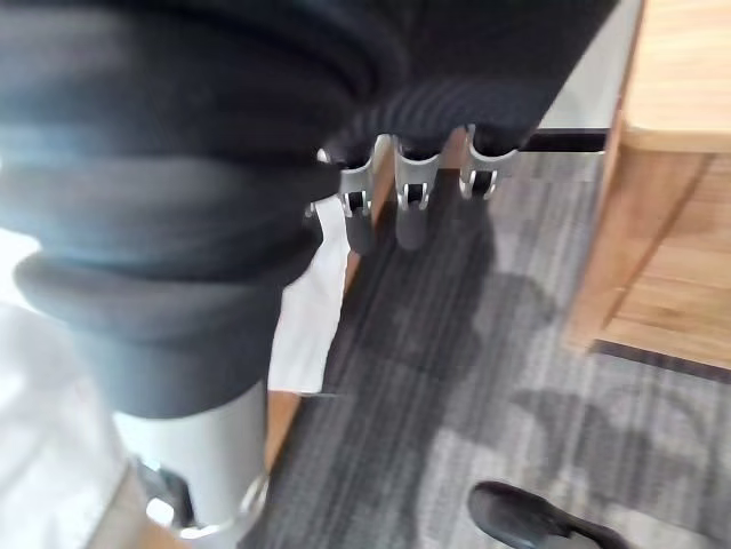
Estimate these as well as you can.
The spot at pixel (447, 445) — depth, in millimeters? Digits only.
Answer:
580
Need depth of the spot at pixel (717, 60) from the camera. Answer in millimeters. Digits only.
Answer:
215
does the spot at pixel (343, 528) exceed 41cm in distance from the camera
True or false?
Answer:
true
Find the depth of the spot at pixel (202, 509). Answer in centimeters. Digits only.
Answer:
9.1
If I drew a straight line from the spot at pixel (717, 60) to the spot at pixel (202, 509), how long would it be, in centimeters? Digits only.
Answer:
35.3
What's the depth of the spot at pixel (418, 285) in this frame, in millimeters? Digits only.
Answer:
709
